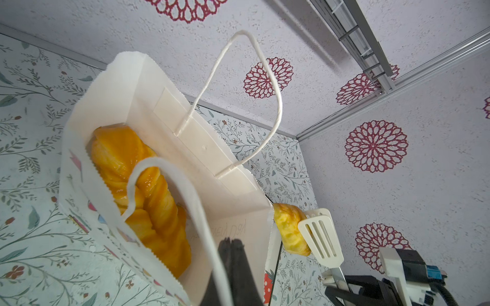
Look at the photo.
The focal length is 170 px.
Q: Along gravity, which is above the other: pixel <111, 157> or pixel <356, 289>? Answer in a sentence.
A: It's pixel <356, 289>.
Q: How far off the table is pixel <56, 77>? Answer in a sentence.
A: Its height is 0 inches.
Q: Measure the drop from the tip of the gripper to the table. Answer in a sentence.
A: I'd estimate 13 inches.
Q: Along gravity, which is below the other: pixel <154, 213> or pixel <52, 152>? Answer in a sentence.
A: Pixel <52, 152> is lower.
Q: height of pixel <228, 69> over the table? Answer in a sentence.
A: Its height is 5 inches.
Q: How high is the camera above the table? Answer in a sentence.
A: It's 16 inches up.
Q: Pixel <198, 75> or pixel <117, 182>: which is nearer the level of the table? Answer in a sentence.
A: Pixel <198, 75> is lower.
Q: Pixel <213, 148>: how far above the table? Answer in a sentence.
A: It's 10 inches up.
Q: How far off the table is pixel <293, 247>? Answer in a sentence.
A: It's 8 inches up.
